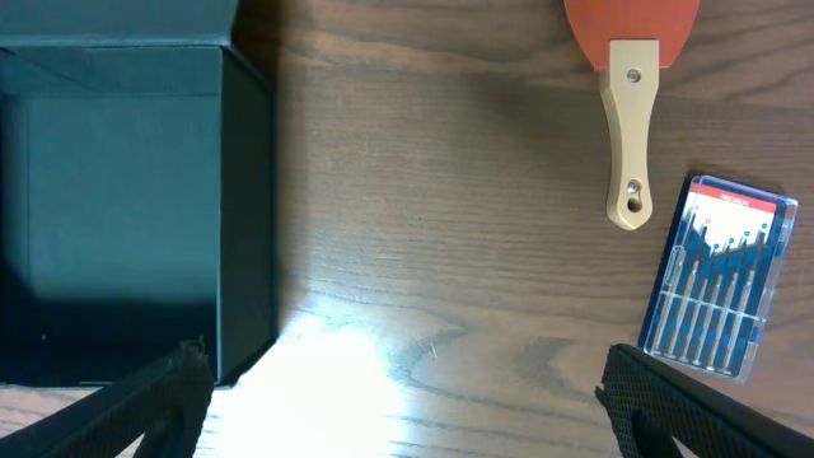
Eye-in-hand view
Question: Give the distance from the end effector fingertips to the beige tool handle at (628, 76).
Answer: Distance from the claw tips to the beige tool handle is estimated at 0.275 meters.

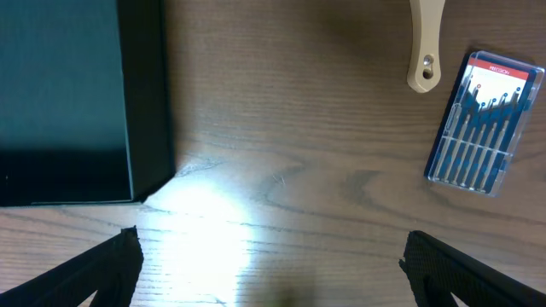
Question: Give the distance from the end effector fingertips to the beige tool handle.
Answer: Distance from the claw tips to the beige tool handle is estimated at 0.255 meters.

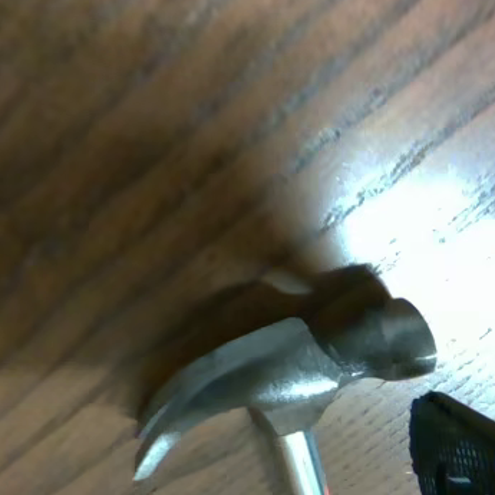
Question: Give the distance from the end effector fingertips to the hammer.
Answer: Distance from the claw tips to the hammer is estimated at 0.022 meters.

